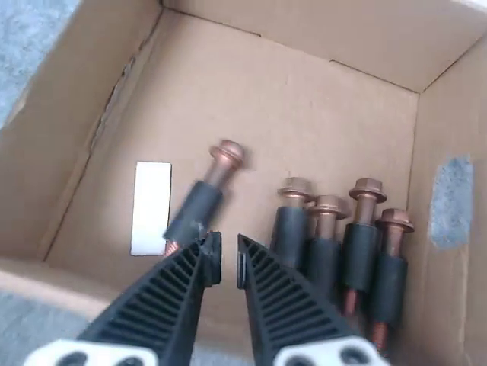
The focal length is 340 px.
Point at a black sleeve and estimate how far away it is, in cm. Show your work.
Location: (199, 203)
Edges: (179, 244), (213, 187)
Span in the image = sqrt((213 - 179)**2 + (244 - 187)**2) = 66 px
True span ~ 3.4 cm
Distance from the camera = focal length * true span / span in the image = 340 * 3.4 / 66 = 17.5 cm
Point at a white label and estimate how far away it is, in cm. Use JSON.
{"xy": [150, 205], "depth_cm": 18.4}
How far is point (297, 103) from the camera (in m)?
0.219
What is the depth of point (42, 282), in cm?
11.0
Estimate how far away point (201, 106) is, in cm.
20.6
